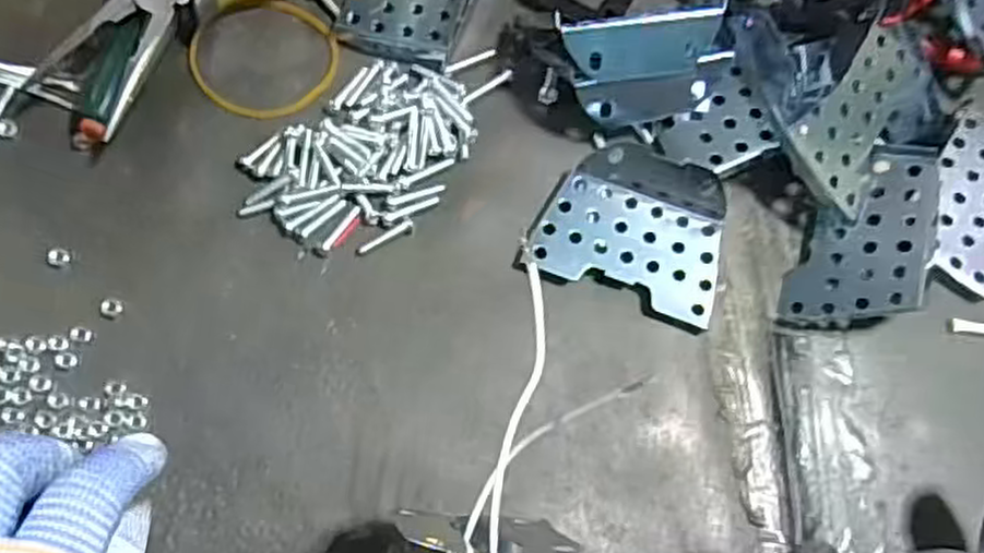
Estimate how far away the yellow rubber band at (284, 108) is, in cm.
31.3
